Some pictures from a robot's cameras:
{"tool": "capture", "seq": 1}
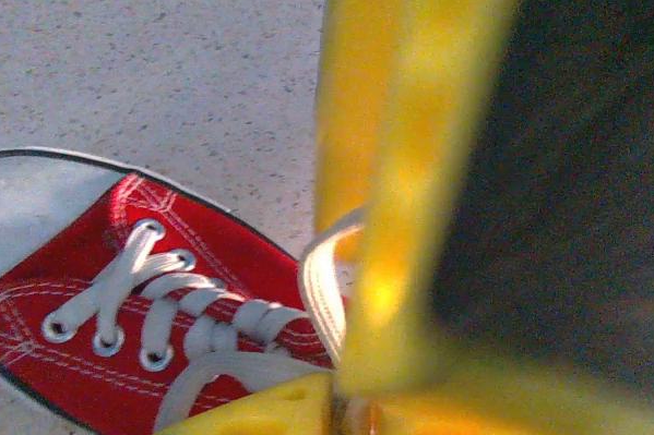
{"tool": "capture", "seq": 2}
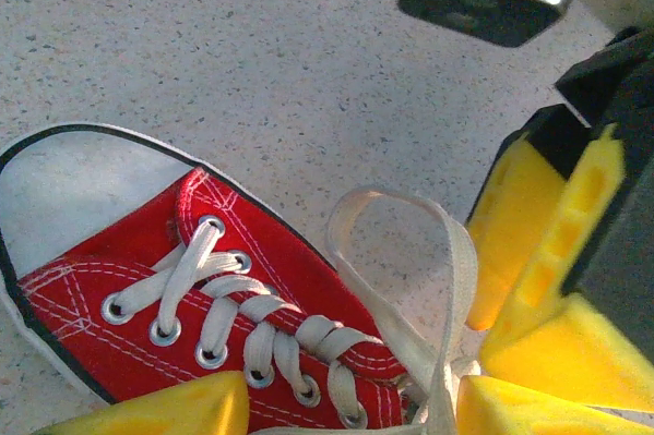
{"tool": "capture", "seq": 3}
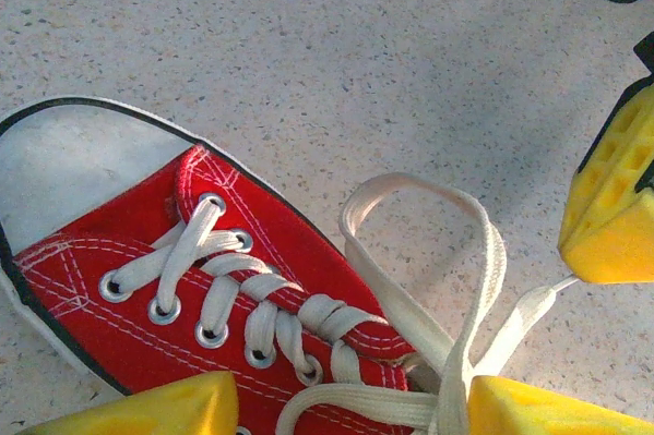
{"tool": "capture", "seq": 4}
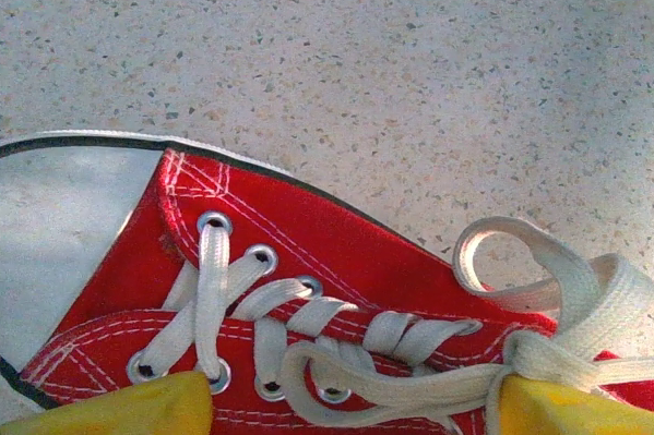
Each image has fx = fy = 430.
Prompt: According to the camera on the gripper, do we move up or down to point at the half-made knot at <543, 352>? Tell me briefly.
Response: That's a move up.

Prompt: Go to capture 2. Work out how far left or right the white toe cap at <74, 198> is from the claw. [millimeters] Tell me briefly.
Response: Should be 90 millimetres to the left.

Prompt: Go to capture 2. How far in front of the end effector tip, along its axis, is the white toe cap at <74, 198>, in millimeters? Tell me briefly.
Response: Close to 59 millimetres.

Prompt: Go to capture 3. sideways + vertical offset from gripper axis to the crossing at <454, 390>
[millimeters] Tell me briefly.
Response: Roughly 23 millimetres to the right and 0 millimetres up.

